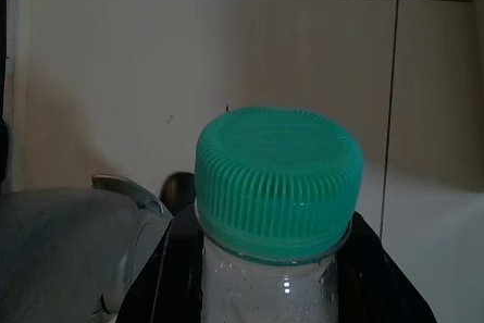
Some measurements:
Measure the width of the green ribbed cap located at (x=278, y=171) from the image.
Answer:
2.7 centimetres
